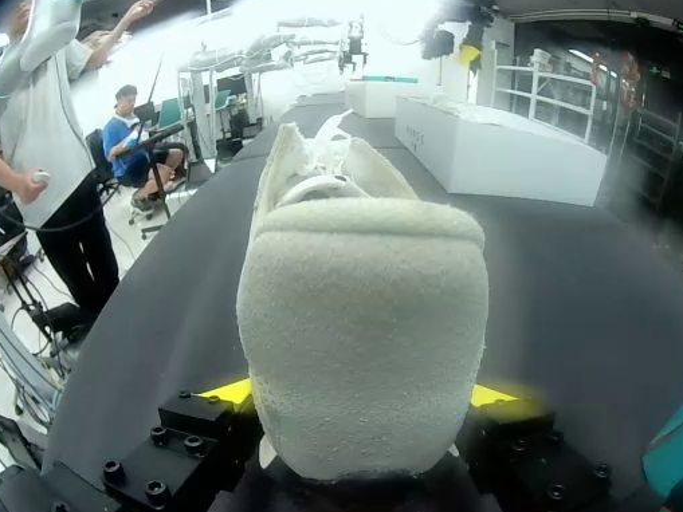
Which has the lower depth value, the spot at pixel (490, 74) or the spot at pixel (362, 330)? spot at pixel (362, 330)
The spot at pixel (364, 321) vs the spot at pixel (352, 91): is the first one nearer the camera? Yes
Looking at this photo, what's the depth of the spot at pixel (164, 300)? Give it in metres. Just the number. 0.201
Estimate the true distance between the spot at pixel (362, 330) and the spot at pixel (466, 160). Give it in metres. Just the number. 0.319
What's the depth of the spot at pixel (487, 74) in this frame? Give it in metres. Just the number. 3.597
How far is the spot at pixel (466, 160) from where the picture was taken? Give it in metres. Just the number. 0.312
